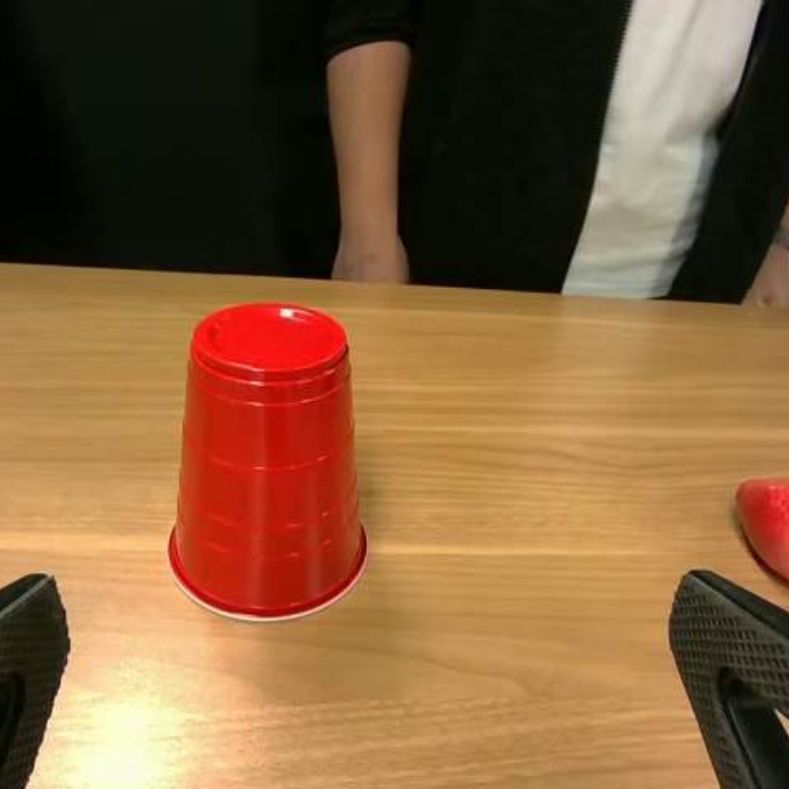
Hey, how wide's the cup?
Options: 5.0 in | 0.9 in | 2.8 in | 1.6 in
2.8 in
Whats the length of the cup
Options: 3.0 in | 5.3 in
5.3 in
